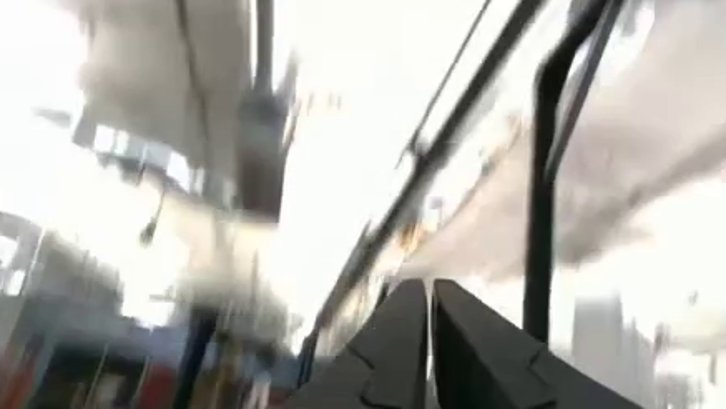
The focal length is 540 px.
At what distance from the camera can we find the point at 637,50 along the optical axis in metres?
2.27

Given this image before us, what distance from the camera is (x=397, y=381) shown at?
0.06m

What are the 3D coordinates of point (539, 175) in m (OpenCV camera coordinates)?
(0.305, -0.050, 0.923)

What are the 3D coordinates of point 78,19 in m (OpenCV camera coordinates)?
(-1.427, -0.931, 2.735)

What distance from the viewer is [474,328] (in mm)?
80

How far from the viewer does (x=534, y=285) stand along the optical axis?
789 mm

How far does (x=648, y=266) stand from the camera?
3.58m

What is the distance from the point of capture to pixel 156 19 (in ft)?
8.65

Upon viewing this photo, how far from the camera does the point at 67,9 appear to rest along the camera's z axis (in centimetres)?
269.9

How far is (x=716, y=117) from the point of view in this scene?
8.032 feet

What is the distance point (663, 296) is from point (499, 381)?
4.14 metres

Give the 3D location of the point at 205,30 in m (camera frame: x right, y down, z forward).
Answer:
(-0.763, -0.841, 2.629)

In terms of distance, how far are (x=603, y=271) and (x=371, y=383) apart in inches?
154.87

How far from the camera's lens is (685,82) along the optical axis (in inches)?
91.61
